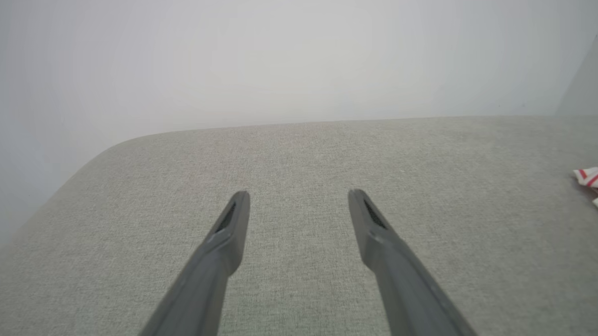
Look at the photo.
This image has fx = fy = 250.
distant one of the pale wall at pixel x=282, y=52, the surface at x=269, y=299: The pale wall at pixel x=282, y=52
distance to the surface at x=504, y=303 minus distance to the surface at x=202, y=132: -0.26 m
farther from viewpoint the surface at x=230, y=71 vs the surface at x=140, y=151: The surface at x=230, y=71
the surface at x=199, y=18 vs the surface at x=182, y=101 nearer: The surface at x=199, y=18
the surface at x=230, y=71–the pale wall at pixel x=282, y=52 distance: 0.12 m
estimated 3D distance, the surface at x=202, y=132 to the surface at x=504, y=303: 0.43 m
